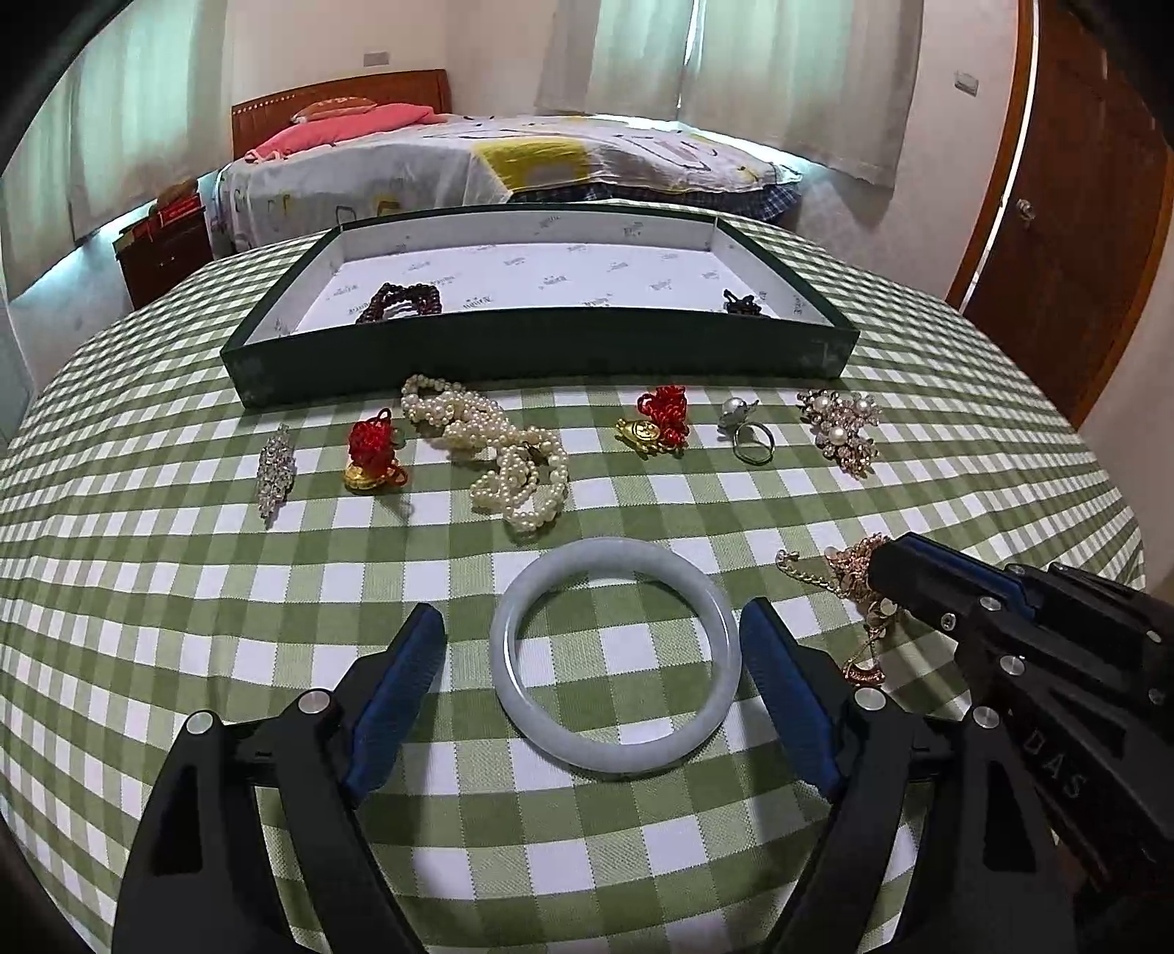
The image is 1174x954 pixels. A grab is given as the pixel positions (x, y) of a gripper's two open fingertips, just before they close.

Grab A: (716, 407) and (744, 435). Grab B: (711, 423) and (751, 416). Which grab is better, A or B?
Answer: A

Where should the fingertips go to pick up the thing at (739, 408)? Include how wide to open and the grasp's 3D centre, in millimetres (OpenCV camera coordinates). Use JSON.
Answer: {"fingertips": [[713, 397], [754, 445]], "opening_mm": 34, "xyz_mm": [62, -31, 191]}

